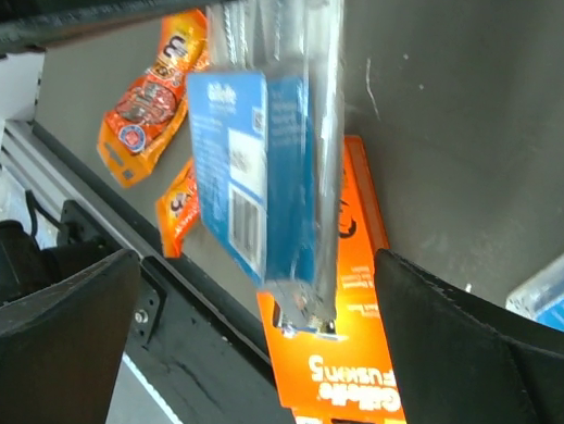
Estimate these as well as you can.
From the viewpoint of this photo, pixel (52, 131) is 524 millimetres away.
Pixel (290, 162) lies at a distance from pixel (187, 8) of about 59 millimetres.
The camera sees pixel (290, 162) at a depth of 126 millimetres.
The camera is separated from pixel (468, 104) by 239 millimetres.
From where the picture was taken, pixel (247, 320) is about 376 millimetres away.
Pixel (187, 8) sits 130 millimetres from the camera.
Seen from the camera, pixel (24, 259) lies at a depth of 371 millimetres.
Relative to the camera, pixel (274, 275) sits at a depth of 138 millimetres.
